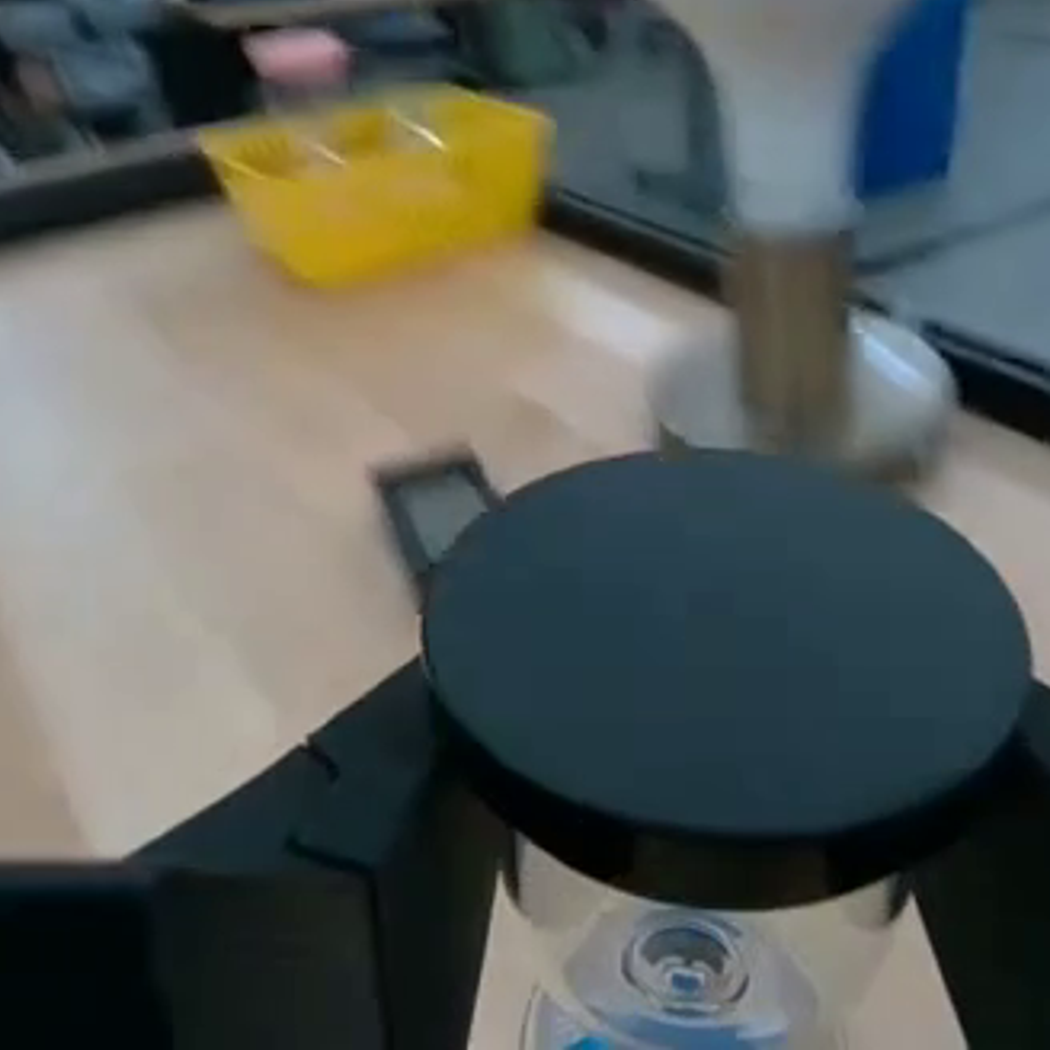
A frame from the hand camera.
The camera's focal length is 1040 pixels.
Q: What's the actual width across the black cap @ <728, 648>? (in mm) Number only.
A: 43
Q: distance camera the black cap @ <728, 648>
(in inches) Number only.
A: 3.0
